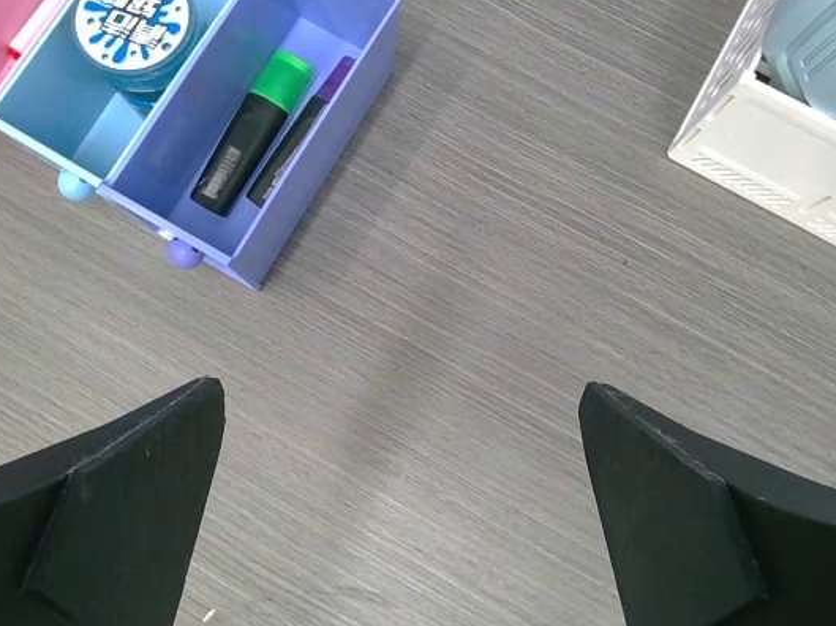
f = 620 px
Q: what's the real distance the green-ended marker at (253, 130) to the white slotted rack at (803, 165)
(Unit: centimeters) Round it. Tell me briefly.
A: 30 cm
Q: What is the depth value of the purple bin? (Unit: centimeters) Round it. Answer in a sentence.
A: It's 33 cm away.
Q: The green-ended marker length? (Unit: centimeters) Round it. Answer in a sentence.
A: My estimate is 11 cm.
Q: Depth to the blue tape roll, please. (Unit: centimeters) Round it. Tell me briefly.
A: Looks like 31 cm.
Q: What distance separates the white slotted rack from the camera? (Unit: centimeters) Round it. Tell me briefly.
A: Roughly 32 cm from the viewpoint.
